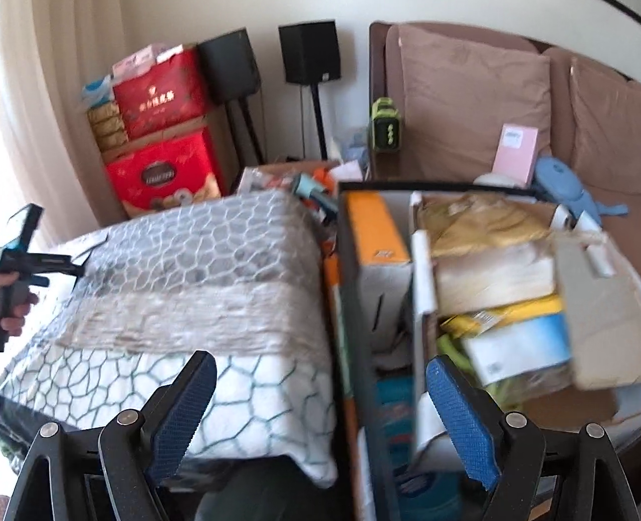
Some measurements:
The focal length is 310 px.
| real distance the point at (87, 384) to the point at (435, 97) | 97.5 cm |
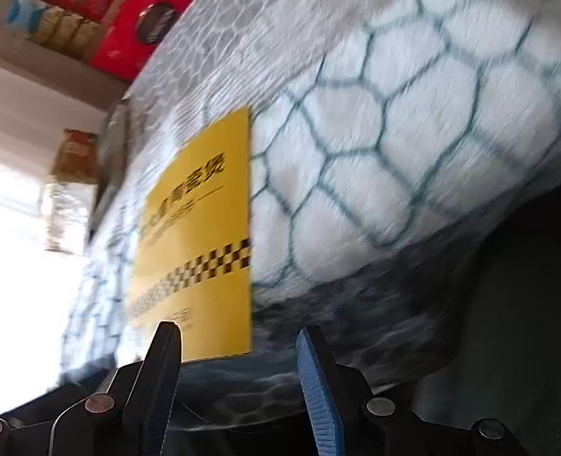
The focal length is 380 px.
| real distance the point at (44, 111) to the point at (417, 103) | 80.2 cm |
